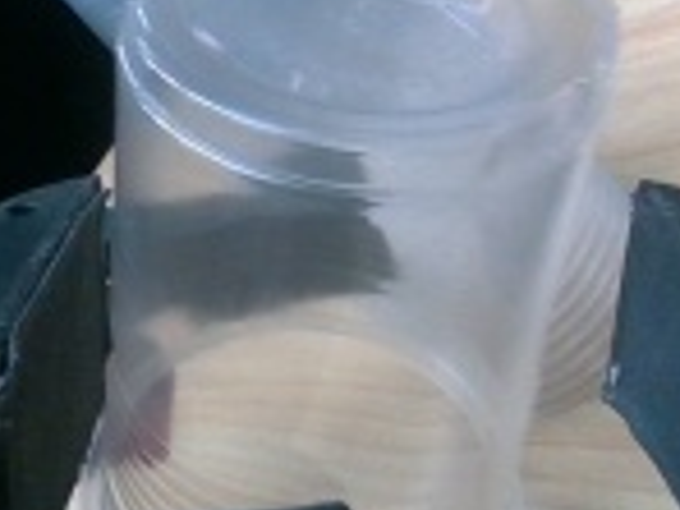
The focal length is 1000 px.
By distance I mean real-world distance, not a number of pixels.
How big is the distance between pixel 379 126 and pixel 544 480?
16.1cm

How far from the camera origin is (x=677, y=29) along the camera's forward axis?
32.1 centimetres

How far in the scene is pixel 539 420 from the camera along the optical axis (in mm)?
258

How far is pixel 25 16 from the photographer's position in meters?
1.219

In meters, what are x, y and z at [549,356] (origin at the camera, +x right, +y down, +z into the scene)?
(0.050, 0.024, 0.246)

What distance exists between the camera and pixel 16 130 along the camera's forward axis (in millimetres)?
1237

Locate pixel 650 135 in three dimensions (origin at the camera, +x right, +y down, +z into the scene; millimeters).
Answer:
(90, -35, 298)

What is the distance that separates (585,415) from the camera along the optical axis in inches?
9.80

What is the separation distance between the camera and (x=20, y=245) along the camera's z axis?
8.7 cm

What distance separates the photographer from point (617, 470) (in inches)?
9.16

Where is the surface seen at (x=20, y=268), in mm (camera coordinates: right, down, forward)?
(-27, 1, 83)

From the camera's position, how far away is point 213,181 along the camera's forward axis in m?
0.110

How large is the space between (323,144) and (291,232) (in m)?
0.012

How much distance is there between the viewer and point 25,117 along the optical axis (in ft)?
4.071
